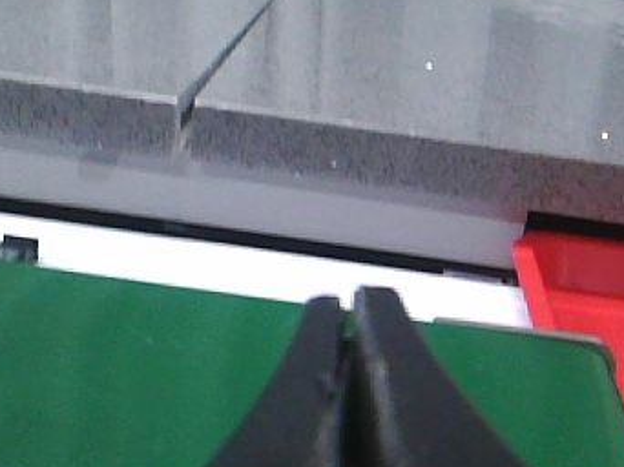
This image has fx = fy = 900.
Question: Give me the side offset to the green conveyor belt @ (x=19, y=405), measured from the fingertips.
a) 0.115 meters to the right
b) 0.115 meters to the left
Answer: b) 0.115 meters to the left

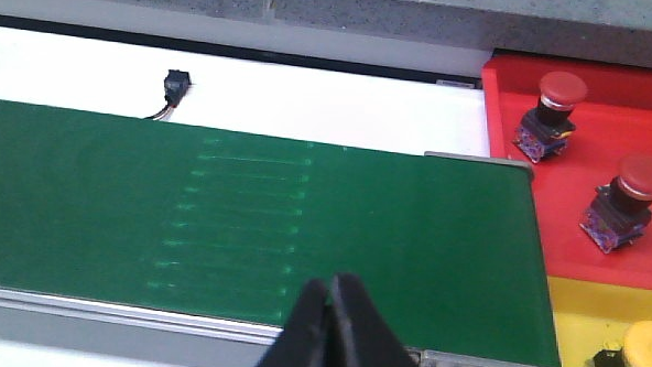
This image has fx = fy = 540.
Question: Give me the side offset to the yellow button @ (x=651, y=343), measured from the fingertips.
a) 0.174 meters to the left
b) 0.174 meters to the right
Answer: b) 0.174 meters to the right

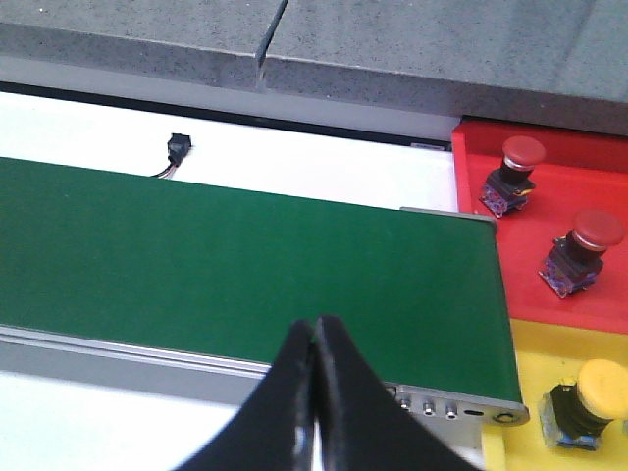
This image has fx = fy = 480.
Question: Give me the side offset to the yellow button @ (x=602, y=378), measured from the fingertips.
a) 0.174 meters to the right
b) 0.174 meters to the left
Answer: a) 0.174 meters to the right

